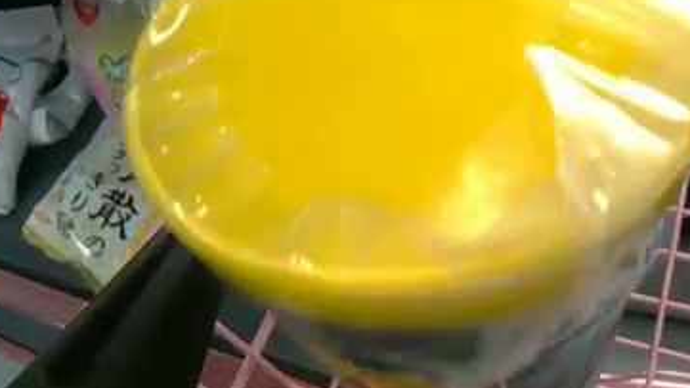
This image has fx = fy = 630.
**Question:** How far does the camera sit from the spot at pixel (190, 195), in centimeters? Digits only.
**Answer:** 6.5

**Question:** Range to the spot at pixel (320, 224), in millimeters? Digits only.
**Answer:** 59

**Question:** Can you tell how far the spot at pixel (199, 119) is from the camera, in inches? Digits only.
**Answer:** 2.8

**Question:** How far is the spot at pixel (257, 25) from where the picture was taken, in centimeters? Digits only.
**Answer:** 7.4

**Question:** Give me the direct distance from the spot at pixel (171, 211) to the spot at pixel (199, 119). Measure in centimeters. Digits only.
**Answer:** 1.1

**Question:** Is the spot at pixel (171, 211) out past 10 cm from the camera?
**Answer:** No.

